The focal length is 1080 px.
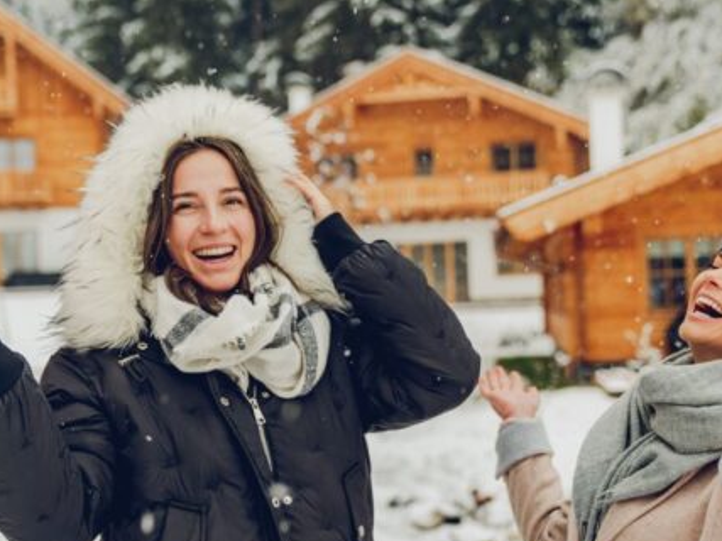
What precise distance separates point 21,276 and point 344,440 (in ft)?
74.2

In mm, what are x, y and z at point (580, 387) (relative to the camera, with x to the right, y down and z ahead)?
(2303, 1231, 11141)

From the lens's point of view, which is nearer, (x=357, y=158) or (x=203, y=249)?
(x=203, y=249)

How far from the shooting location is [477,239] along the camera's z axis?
20.9 m

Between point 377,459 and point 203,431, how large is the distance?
819 cm

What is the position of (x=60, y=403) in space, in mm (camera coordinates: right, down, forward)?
(-477, 211, 1732)

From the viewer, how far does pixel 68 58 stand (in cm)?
2313

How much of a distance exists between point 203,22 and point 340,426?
1100 inches

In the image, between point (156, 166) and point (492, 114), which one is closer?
point (156, 166)

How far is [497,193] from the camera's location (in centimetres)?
2047

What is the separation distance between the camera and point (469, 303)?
20610mm

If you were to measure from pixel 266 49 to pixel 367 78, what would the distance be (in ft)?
27.8

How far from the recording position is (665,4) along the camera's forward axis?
24.8 m

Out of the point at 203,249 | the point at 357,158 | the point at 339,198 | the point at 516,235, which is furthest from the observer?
the point at 357,158

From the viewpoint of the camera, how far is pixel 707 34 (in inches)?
907

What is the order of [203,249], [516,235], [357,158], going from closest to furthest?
[203,249] < [516,235] < [357,158]

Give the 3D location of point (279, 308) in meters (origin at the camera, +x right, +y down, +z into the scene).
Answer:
(-0.14, 0.06, 1.82)

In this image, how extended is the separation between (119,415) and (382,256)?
20.7 inches

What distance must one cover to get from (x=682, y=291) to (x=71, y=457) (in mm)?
10121

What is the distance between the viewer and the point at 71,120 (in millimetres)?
24007

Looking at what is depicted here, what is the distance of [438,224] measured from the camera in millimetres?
20854

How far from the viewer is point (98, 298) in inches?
71.6

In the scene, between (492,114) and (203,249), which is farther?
(492,114)
